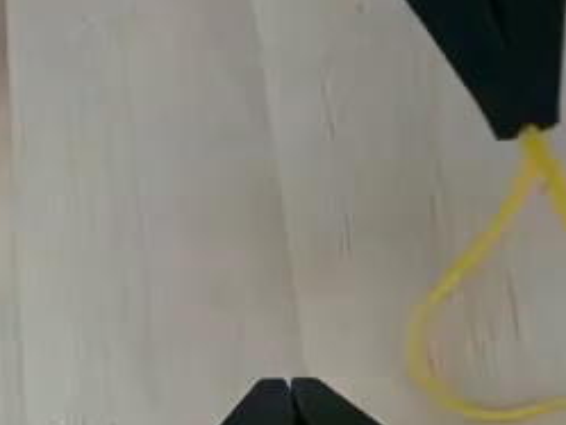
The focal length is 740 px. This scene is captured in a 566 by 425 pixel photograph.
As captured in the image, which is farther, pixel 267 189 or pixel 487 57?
pixel 267 189

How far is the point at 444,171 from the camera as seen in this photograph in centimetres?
21.7

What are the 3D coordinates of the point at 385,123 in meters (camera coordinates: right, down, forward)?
(0.029, -0.026, 0.226)

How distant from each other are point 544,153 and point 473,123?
0.83 inches

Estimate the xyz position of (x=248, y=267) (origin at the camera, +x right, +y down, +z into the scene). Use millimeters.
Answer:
(-11, 17, 223)

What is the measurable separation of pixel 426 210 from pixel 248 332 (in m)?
0.062

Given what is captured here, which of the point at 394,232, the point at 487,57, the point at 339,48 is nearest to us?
the point at 487,57

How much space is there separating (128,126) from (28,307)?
6.9cm

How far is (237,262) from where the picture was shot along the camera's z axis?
0.734 ft

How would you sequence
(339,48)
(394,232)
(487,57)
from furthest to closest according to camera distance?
1. (339,48)
2. (394,232)
3. (487,57)

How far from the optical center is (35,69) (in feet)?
0.866

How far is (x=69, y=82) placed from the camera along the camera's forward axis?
259 mm

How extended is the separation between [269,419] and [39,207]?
181 mm

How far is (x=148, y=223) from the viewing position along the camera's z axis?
0.235 m

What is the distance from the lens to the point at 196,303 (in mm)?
223

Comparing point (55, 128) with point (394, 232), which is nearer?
point (394, 232)

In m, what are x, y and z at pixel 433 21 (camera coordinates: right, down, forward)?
(0.021, -0.028, 0.113)

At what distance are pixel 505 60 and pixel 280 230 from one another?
0.117 meters

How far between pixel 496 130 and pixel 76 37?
0.185 metres

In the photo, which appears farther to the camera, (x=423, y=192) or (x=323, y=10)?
(x=323, y=10)

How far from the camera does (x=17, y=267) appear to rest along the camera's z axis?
0.242 m

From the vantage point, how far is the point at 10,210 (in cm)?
24.9

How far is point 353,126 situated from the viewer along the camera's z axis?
0.228 meters
